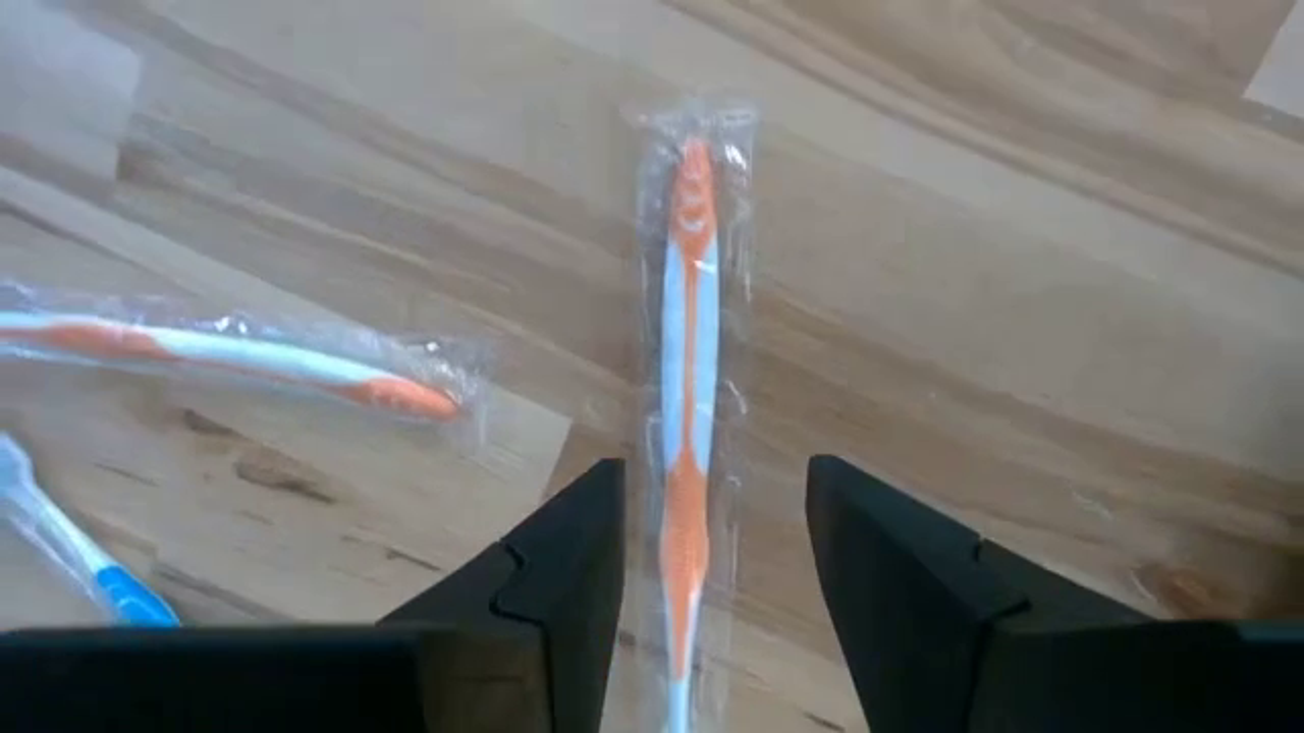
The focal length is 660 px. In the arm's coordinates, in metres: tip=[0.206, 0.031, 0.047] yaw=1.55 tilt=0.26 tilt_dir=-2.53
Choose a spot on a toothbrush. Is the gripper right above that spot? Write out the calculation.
Toothbrush: at (689, 308)
Spot straight below the gripper: (744, 403)
Error right in the image ≈ -0.013 m
Error up in the image ≈ 0.024 m
Image right, in the arm's axes = (cos(yaw), sin(yaw)) = (cos(1.55), sin(1.55)) = (0.021, 1.000)
Image up, in the arm's axes = (-sin(yaw), cos(yaw)) = (-1.000, 0.021)
Move = error right × image right + error up × image up = -0.013 × (0.021, 1.000) + 0.024 × (-1.000, 0.021) = (-0.024, -0.012) m
Goal = tip + move = (0.206, 0.031) + (-0.024, -0.012) = (0.182, 0.019) m
Distance to move = √((-0.024)² + (-0.012)²) = 0.027 m
Lined up (within 0.02 m)? 0.027 ≥ 0.02, so no
